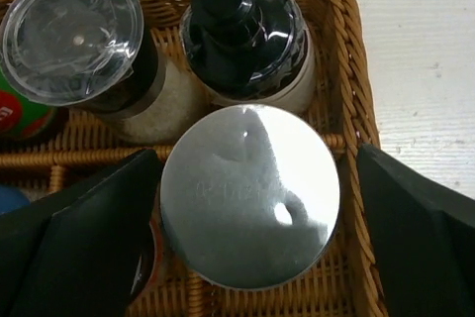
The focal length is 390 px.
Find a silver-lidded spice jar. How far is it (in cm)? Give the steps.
Pixel: (251, 193)
Opposite edges: (250, 104), (250, 288)
Apparent size = 288 − 104 = 184 px
Actual size ≈ 5.4 cm
Distance = focal length × actual size / apparent size = 390 × 5.4 / 184 = 11.4 cm
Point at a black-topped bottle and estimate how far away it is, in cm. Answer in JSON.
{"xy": [244, 35], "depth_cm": 16.1}
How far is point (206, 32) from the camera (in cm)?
17.2
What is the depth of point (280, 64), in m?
0.174
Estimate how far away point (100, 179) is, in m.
0.108
